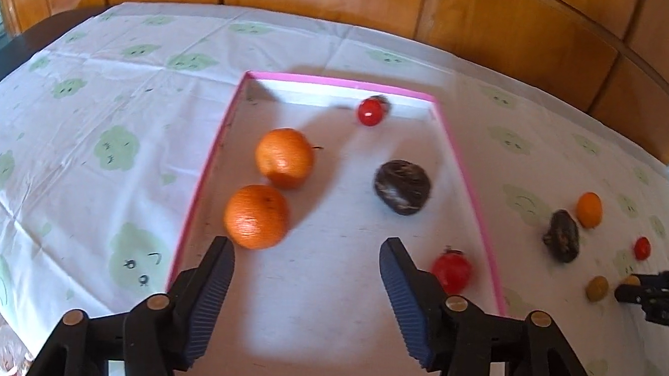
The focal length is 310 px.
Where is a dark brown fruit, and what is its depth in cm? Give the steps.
Pixel: (402, 187)
Endpoints: (380, 166), (425, 204)
Apparent span = sqrt((425 - 380)^2 + (204 - 166)^2) = 59 px
Physical span: about 4.2 cm
Distance = focal length * physical span / apparent span = 310 * 4.2 / 59 = 22.1 cm
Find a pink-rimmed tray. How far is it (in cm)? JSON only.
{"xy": [204, 180], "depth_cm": 18.7}
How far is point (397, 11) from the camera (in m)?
0.443
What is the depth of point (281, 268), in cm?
17.8
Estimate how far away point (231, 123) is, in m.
0.244
